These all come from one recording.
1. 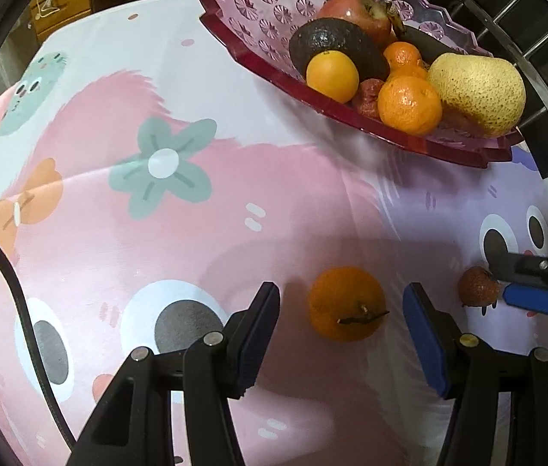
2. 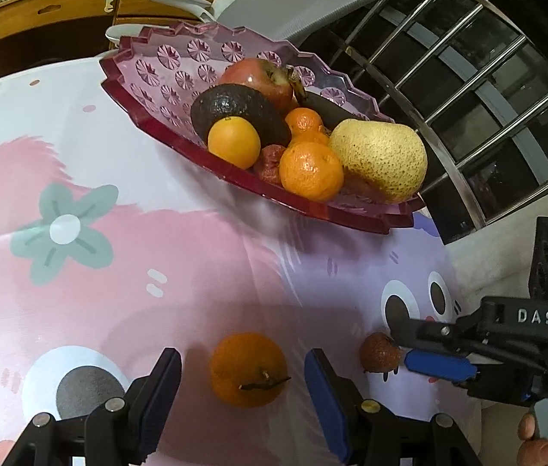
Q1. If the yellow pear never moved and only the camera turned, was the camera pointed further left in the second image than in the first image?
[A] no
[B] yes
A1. [A] no

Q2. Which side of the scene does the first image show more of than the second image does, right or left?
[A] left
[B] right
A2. [A] left

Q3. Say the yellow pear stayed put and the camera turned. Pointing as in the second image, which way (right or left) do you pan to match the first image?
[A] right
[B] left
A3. [B] left

